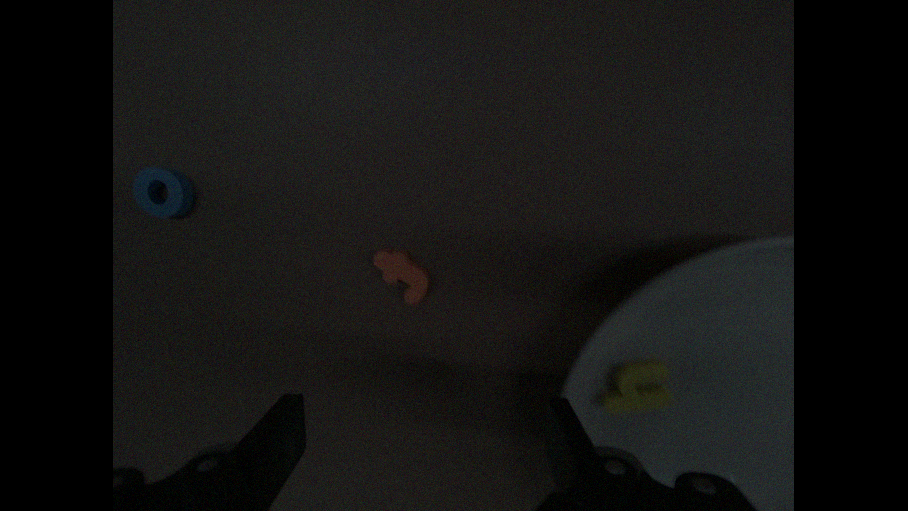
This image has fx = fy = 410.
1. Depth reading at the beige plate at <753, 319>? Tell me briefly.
About 20.3 centimetres.
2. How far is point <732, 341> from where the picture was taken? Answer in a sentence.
It's 20.6 centimetres away.
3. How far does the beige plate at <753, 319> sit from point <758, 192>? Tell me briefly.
Close to 6.3 centimetres.
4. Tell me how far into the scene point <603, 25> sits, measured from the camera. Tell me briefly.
Close to 18.3 centimetres.
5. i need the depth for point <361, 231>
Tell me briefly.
Roughly 20.7 centimetres from the viewpoint.
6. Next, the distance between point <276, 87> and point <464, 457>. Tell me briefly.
About 21.6 centimetres apart.
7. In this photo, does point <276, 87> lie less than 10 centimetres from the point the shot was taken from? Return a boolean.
false
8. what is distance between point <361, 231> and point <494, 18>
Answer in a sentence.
It comes to 11.7 centimetres.
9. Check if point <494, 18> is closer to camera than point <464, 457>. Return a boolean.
true
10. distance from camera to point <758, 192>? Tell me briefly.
Approximately 19.5 centimetres.
